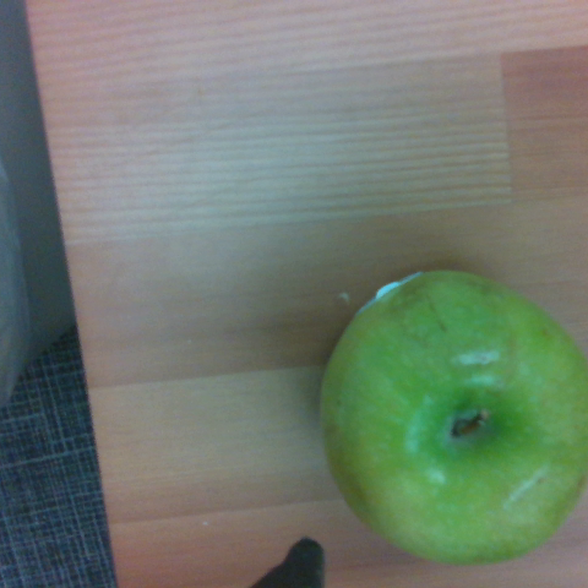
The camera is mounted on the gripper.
Let me know the depth of the apple at (462, 407).
17.5 cm
need width of the apple at (462, 407)
6.9 cm
